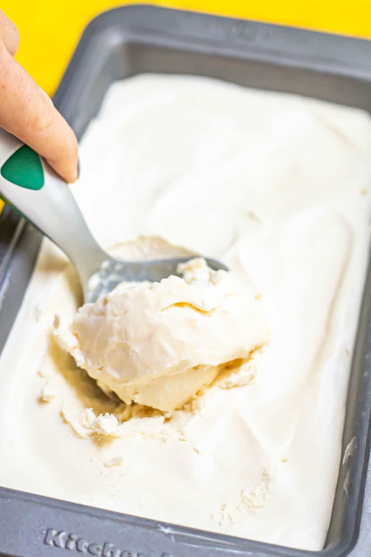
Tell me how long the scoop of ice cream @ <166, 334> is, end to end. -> around 0.070 metres
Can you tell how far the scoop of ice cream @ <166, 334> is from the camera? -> around 0.331 metres
